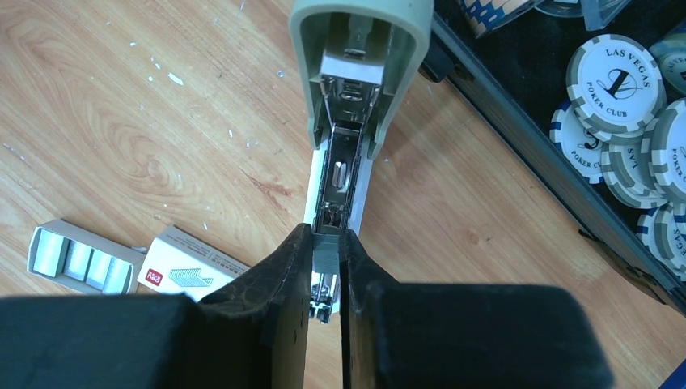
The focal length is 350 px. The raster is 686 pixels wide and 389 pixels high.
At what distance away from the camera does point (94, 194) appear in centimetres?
19.3

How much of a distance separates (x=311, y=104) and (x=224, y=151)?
3.54 inches

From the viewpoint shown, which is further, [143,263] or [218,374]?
[143,263]

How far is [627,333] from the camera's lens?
199mm

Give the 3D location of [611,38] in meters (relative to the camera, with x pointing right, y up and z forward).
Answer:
(0.107, 0.060, 0.135)

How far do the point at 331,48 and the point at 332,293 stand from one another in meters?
0.124

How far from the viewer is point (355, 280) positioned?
0.086m

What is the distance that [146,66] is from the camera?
0.575 feet

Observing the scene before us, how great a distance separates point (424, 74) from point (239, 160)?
104 millimetres

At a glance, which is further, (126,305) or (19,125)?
(19,125)

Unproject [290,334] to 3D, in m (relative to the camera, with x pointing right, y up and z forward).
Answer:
(-0.012, -0.034, 0.082)

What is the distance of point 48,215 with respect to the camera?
197 millimetres

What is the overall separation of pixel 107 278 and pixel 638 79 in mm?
270

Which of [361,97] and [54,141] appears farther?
[54,141]

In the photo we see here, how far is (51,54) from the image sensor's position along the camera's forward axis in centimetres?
17.6

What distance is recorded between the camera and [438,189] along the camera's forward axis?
18.4 centimetres

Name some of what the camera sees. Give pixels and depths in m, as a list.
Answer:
- white staple box sleeve (190, 263): 0.182 m
- grey-olive stapler (360, 49): 0.071 m
- short silvery staple strip (326, 250): 0.154 m

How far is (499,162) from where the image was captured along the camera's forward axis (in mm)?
179
